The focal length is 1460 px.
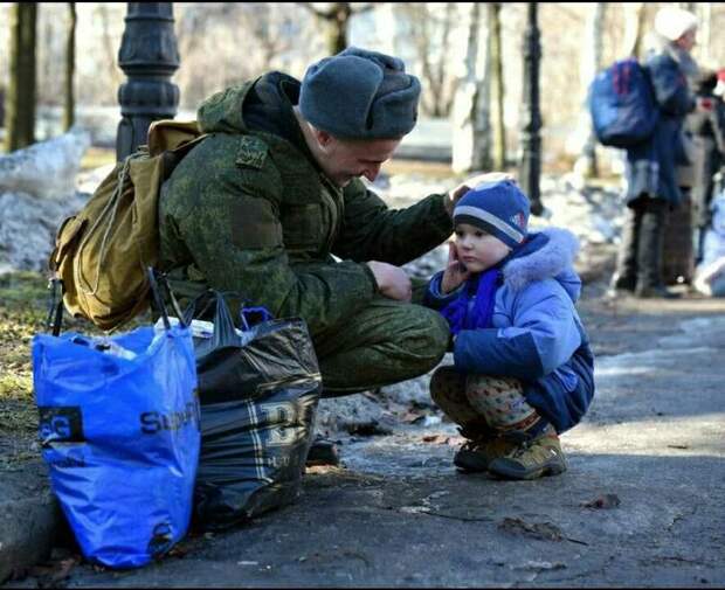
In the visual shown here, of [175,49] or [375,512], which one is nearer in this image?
[375,512]

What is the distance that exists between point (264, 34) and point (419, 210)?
39.7 meters

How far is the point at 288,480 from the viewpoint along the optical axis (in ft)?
15.0

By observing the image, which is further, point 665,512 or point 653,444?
point 653,444

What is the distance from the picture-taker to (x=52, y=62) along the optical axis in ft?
170

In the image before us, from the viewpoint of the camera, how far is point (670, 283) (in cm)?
1306

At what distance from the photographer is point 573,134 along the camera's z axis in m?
32.8

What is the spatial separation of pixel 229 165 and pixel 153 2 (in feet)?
12.2

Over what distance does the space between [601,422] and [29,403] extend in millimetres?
2740

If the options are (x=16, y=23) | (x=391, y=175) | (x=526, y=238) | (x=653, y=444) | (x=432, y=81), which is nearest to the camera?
(x=526, y=238)

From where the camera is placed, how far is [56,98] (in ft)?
159

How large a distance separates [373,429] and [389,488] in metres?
1.62

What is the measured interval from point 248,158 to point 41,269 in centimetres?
493

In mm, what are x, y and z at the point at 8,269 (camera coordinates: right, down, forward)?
(-2227, -162, 9211)

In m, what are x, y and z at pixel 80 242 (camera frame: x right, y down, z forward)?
(-0.96, -0.18, 4.99)

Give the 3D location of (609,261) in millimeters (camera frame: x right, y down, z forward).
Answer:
(2474, -339, 14633)

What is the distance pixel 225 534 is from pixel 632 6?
29572mm

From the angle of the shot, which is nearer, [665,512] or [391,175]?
[665,512]

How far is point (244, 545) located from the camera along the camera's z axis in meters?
4.21

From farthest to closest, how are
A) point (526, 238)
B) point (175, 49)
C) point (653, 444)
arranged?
point (175, 49) → point (653, 444) → point (526, 238)

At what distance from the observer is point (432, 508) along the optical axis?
4754 mm

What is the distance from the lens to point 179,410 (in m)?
4.05

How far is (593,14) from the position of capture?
95.1 ft
